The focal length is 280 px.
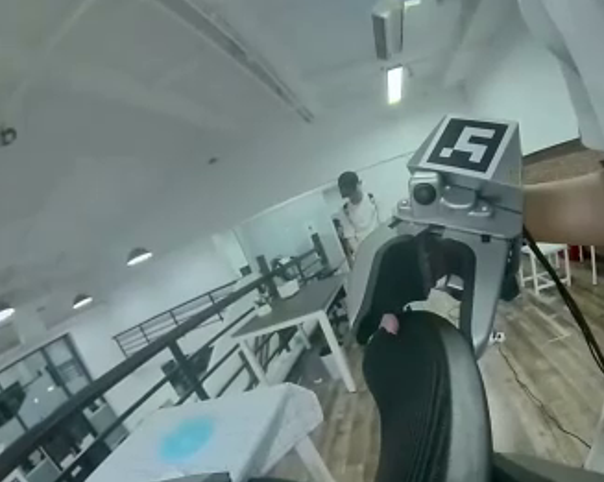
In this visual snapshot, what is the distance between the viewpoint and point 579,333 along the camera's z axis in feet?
4.209

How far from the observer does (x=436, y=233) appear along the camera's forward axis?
207 millimetres

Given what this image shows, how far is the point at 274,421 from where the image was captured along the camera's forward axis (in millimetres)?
725

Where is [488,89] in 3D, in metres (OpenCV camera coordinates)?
(2.606, -2.433, 3.587)

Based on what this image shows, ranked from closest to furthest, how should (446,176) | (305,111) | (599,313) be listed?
1. (446,176)
2. (599,313)
3. (305,111)

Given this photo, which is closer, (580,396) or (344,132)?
(580,396)

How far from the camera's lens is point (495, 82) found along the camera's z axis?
3311mm

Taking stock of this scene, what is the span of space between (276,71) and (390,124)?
2.330m

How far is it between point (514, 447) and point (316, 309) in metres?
1.484

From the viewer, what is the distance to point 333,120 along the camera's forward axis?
5108 mm

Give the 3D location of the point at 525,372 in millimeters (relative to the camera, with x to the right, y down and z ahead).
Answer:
(1351, 727, 1227)

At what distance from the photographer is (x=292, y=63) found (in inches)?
135.39

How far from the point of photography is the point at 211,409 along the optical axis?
2.985 ft

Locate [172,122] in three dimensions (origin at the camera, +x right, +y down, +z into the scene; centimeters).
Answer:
(-173.7, -163.8, 376.5)

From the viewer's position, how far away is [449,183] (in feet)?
0.673

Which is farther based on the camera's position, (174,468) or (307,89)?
(307,89)

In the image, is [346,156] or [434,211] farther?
[346,156]

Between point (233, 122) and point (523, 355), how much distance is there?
4.741 metres

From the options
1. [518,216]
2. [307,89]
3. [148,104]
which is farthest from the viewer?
[307,89]

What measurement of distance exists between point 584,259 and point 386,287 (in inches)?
145.70

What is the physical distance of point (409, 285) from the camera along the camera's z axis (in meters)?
0.232

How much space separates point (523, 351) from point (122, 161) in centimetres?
511.5

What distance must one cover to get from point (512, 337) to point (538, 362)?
395mm
